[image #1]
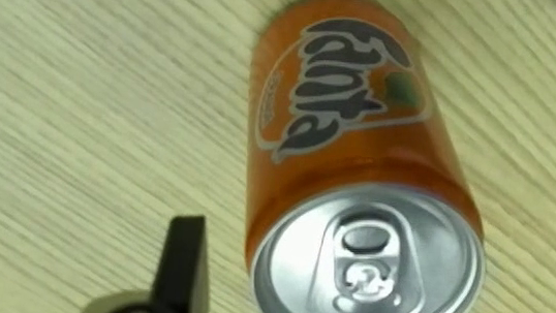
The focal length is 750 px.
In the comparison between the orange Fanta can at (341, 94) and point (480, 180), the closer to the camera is the orange Fanta can at (341, 94).
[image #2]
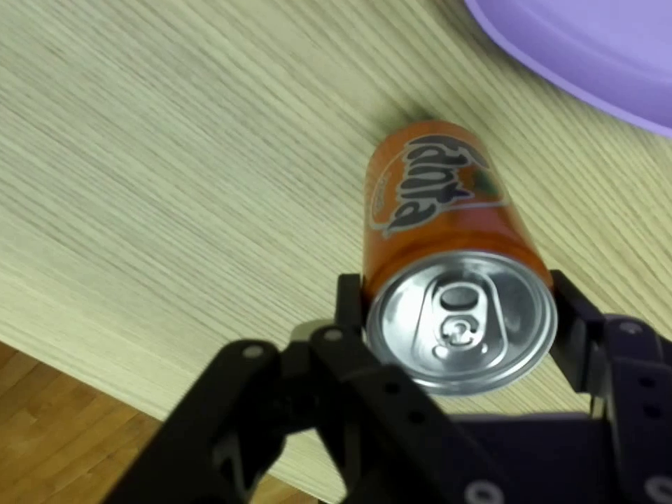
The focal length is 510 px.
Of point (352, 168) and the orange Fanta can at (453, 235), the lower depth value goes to the orange Fanta can at (453, 235).
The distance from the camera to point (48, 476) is one hundred sixty-six centimetres.
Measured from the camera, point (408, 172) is eighteen centimetres away.
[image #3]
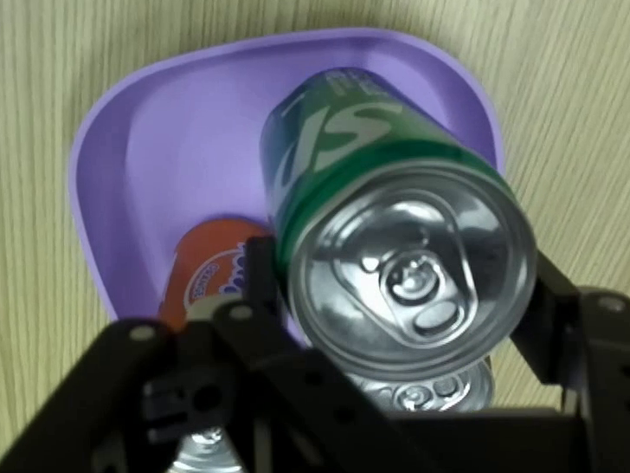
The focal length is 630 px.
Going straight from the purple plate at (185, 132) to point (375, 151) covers sixteen centimetres.
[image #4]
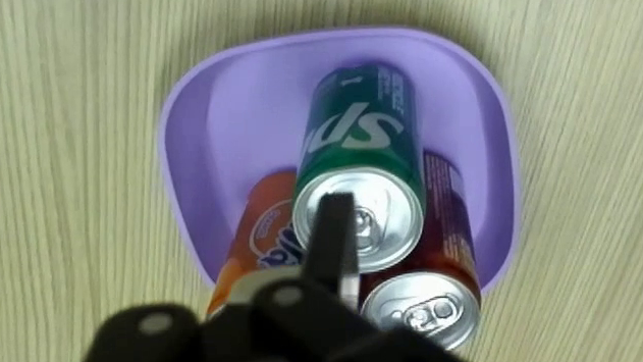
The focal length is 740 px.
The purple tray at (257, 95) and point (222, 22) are four centimetres apart.
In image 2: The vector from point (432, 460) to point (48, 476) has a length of one hundred ninety-six centimetres.
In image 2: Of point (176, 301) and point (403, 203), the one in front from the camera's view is point (403, 203).
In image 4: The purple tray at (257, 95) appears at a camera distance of forty centimetres.
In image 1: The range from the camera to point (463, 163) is twenty-eight centimetres.
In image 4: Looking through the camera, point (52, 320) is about fifty-one centimetres away.
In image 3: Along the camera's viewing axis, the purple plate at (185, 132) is twenty-eight centimetres out.
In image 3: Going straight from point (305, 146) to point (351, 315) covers five centimetres.
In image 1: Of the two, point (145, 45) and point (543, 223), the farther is point (543, 223).
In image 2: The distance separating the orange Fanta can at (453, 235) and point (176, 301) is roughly twenty-one centimetres.
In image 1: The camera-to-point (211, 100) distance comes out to twenty-seven centimetres.
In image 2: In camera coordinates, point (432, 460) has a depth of seven centimetres.
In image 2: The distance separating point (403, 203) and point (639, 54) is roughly fourteen centimetres.
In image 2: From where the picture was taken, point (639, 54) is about twenty-one centimetres away.
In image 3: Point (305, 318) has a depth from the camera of fifteen centimetres.
